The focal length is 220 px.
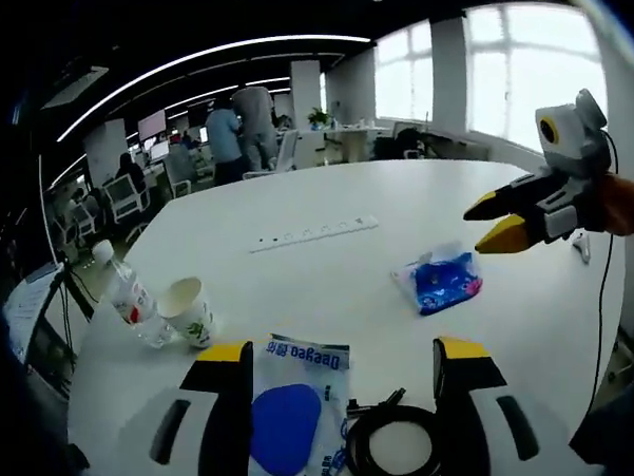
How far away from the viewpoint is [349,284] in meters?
0.35

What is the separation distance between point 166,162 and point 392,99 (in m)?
3.83

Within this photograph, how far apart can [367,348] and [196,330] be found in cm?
21.8

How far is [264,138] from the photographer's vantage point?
2376 millimetres

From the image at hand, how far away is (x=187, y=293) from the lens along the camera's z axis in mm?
266

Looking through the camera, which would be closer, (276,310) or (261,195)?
(276,310)

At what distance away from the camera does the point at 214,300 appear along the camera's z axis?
1.116 ft

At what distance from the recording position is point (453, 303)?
27.7 cm

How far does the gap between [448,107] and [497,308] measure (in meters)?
2.92

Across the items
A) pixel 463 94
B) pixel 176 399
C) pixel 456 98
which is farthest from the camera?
pixel 456 98

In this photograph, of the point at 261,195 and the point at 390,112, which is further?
the point at 390,112

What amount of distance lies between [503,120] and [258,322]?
8.803 feet

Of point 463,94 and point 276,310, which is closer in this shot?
point 276,310

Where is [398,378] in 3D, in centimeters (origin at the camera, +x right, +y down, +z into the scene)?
(8.9, 15.8, 20.3)

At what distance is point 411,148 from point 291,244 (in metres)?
2.35

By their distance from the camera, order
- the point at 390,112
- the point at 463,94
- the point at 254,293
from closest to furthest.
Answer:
1. the point at 254,293
2. the point at 463,94
3. the point at 390,112

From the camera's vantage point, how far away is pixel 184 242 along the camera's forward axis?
52.7cm

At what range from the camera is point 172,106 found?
4.04m

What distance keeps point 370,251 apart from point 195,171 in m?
3.27

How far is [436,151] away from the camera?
220.3 centimetres

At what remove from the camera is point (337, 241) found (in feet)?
1.50

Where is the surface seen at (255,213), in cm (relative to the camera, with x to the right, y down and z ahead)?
(-17.4, -6.9, 61.8)

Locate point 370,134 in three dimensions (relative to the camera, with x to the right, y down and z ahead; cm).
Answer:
(75.9, -152.4, 296.1)
